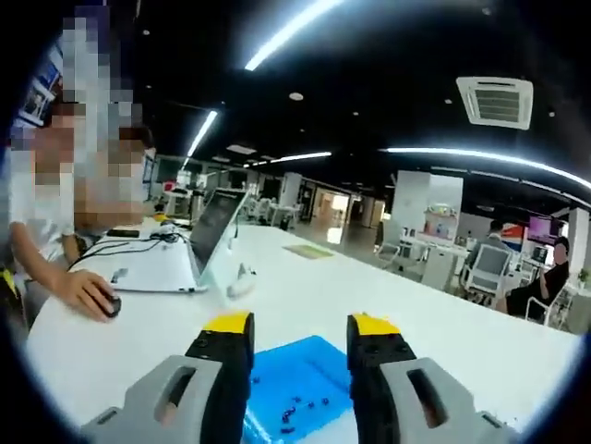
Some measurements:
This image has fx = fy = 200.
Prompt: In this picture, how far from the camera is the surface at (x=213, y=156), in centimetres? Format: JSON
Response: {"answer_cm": 480.6}

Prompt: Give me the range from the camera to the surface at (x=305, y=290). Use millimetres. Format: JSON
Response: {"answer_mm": 532}

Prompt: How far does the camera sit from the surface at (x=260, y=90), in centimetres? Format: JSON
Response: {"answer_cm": 251.3}

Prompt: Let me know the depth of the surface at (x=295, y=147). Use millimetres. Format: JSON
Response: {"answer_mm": 4624}

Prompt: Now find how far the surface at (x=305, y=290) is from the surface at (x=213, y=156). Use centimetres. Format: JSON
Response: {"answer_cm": 529.5}

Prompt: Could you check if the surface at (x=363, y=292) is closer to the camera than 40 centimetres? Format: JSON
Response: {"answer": false}

